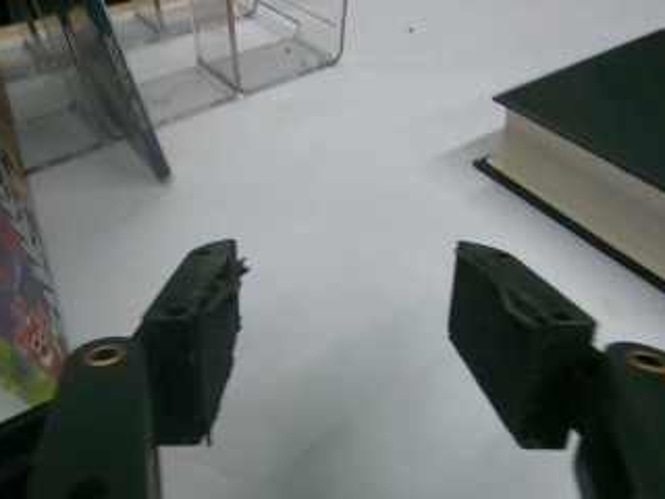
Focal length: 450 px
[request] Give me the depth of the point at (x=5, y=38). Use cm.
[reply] About 30.0 cm from the camera.
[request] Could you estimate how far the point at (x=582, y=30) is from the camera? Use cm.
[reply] Depth: 35.7 cm.
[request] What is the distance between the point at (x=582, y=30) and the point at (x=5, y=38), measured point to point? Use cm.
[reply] About 42.5 cm, straight-line.
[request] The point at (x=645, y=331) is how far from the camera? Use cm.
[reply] Roughly 16.9 cm from the viewpoint.
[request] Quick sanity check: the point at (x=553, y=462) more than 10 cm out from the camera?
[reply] Yes
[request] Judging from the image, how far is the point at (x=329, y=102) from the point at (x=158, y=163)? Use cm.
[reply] Estimated: 11.1 cm.
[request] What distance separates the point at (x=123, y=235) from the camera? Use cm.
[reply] About 18.4 cm from the camera.
